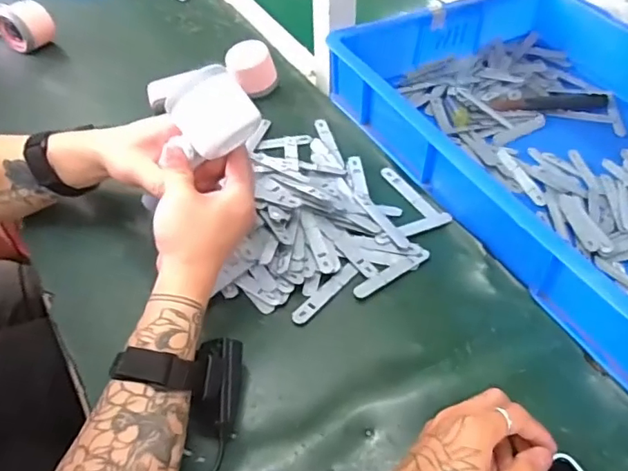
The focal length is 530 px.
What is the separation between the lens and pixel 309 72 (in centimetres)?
77.4

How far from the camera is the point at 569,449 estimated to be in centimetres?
42.5

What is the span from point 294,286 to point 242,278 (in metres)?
0.05

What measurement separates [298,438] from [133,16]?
73.5 cm

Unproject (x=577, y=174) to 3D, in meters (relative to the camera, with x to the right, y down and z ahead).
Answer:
(0.320, -0.074, 0.615)

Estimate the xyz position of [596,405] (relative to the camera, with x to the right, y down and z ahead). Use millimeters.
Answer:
(248, 149, 437)

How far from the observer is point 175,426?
384 millimetres

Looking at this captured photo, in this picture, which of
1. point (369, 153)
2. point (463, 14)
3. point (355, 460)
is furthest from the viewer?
point (463, 14)

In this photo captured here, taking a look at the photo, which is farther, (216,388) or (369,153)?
(369,153)

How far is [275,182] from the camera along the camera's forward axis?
1.905ft

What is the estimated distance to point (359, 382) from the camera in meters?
0.47

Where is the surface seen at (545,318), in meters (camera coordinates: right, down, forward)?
(0.223, 0.079, 0.487)

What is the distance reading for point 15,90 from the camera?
2.516ft

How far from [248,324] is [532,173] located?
1.226 feet

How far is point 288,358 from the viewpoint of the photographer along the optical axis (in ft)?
1.61

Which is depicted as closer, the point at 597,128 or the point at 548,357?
the point at 548,357

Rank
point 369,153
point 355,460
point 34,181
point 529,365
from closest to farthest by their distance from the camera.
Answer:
point 355,460 < point 529,365 < point 34,181 < point 369,153

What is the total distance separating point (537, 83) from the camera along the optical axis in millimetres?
739

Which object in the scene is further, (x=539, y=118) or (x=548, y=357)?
(x=539, y=118)

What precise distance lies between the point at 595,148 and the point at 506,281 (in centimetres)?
25.5

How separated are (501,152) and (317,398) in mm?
380

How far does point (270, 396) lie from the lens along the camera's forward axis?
468mm
